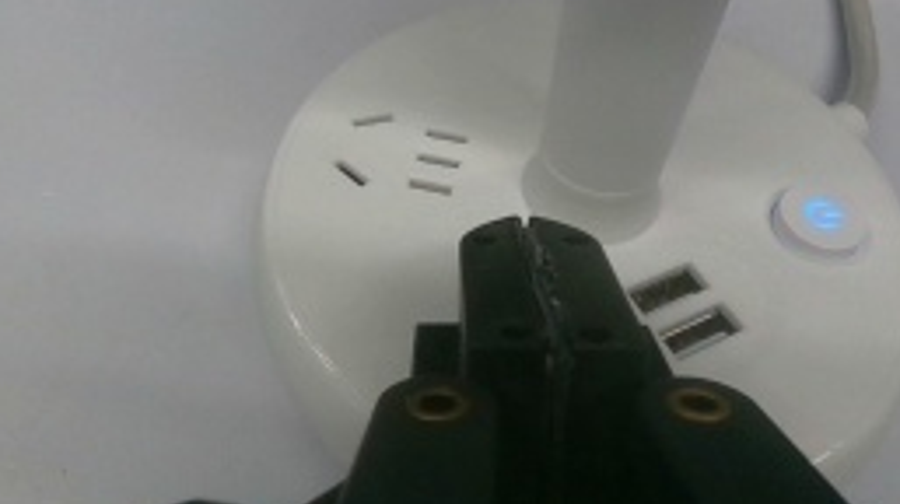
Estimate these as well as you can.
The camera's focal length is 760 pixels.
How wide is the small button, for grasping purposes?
0.7 in
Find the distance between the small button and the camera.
5.2 in
